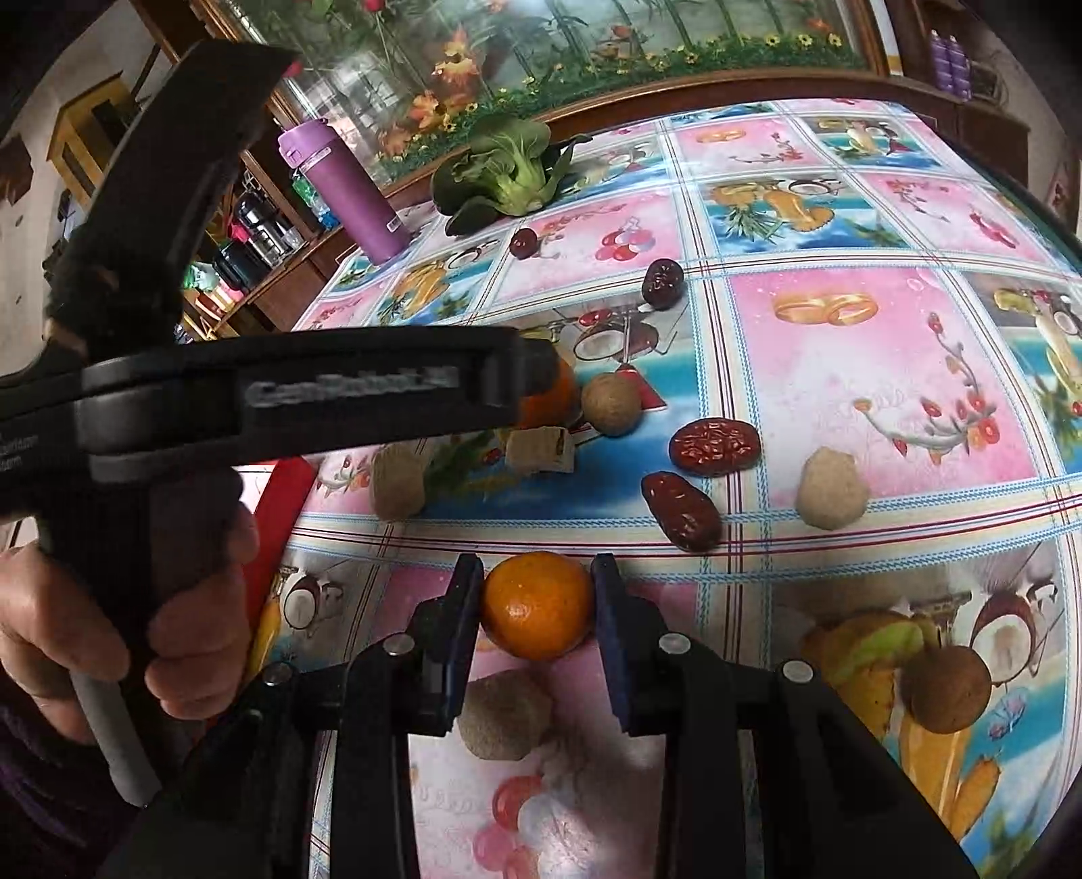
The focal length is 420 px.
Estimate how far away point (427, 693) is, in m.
0.067
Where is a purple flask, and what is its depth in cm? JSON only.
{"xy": [313, 147], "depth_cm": 32.0}
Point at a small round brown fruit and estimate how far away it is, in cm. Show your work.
Pixel: (610, 395)
Edge pixels: (610, 373), (613, 436)
Apparent size = sqrt((613 - 610)^2 + (436 - 373)^2) = 63 px
True size ≈ 2.3 cm
Depth = focal length * true size / apparent size = 420 * 2.3 / 63 = 15.3 cm
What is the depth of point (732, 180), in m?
0.242
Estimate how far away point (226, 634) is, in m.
0.078
